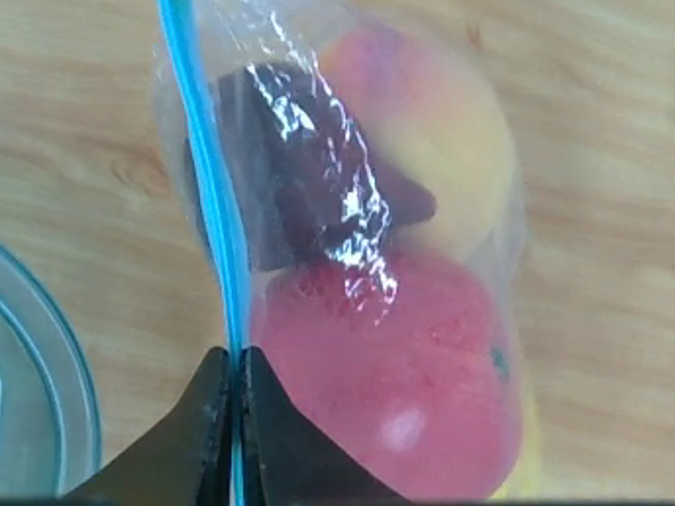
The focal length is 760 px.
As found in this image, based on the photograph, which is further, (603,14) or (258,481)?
(603,14)

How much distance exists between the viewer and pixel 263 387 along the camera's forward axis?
0.117 meters

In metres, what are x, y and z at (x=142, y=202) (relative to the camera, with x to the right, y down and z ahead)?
(-0.074, -0.019, 0.280)

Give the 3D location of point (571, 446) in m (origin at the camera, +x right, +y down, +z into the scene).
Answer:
(0.096, 0.081, 0.329)

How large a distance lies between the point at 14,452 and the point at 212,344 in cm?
8.7

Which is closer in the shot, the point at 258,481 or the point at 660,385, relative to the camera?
the point at 258,481

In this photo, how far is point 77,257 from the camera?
27.6cm

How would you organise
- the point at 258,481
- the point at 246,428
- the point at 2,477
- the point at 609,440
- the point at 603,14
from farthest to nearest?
the point at 609,440
the point at 603,14
the point at 2,477
the point at 246,428
the point at 258,481

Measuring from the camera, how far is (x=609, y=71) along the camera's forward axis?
0.315m

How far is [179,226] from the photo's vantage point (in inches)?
11.16

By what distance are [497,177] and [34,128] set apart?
0.558ft

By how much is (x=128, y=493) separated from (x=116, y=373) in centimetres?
21.8

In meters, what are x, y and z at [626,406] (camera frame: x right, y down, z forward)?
(0.120, 0.064, 0.332)

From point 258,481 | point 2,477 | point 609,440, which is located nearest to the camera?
point 258,481

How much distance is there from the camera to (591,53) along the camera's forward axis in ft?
1.025

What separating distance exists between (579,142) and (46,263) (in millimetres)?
214

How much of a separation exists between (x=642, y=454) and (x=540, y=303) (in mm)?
82

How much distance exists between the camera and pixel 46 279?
274mm

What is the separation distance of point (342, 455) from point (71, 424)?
0.139 metres

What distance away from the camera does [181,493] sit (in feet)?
0.252

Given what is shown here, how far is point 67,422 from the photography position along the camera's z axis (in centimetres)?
20.6

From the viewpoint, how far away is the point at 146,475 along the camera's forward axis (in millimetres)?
82

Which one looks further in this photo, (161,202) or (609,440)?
(609,440)
